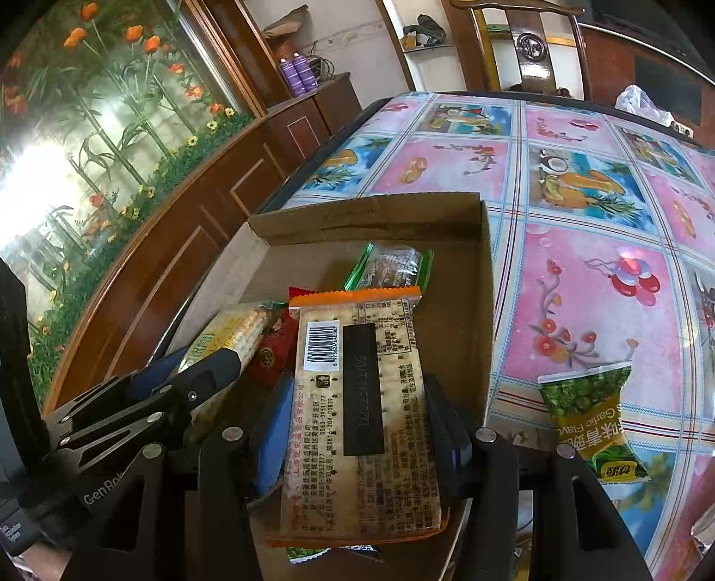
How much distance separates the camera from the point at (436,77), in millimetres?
Estimated at 1067 mm.
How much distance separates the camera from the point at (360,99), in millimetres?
Estimated at 1368 mm.
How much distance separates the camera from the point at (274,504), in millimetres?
Estimated at 115 mm.
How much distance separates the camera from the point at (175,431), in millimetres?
Estimated at 82 mm.
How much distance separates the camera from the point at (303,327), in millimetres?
Estimated at 129 mm.
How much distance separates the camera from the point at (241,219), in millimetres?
Estimated at 1043 mm.
